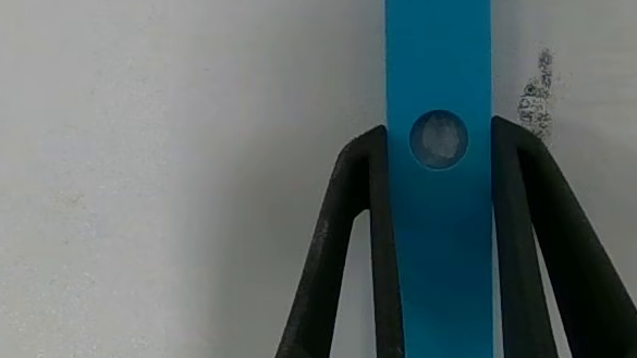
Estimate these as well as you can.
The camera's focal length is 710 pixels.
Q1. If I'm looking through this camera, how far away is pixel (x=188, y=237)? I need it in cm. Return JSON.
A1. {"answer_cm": 13.1}

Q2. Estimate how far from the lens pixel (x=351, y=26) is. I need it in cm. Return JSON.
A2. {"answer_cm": 12.6}

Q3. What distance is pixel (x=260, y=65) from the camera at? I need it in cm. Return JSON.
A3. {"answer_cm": 12.8}

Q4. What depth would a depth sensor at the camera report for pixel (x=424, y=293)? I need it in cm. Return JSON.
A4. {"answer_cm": 11.9}

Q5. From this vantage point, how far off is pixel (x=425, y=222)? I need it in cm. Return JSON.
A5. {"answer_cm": 11.8}

